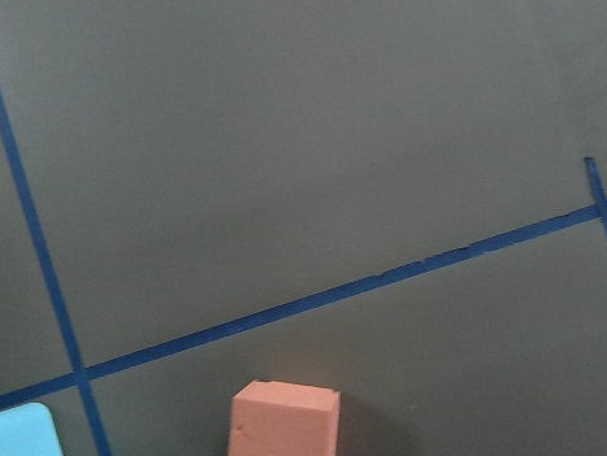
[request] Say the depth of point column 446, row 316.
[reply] 16.7in
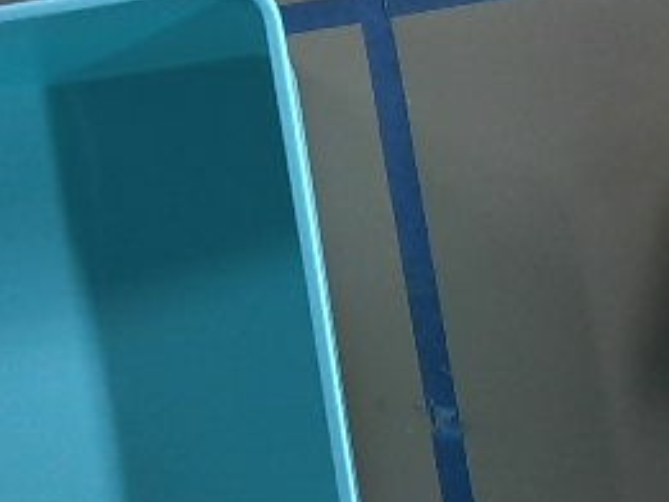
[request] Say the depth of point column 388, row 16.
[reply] 14.8in
